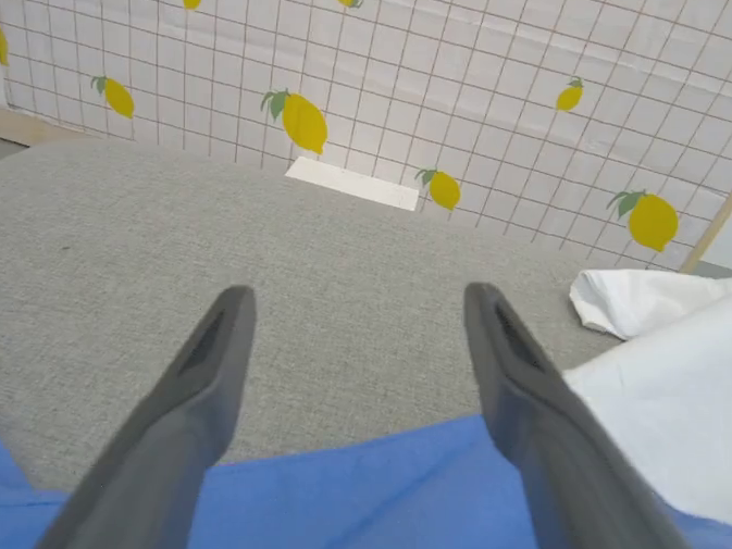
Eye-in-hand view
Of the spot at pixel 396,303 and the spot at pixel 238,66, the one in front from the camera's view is the spot at pixel 396,303.
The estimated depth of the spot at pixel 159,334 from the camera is 10.0 in.
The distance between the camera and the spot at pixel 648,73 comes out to 30.5 in.
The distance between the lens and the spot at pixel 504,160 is 34.9 in.
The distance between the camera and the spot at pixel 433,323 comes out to 12.0 in.
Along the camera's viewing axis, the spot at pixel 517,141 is 34.0 in out.
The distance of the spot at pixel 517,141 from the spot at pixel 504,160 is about 1.4 in.
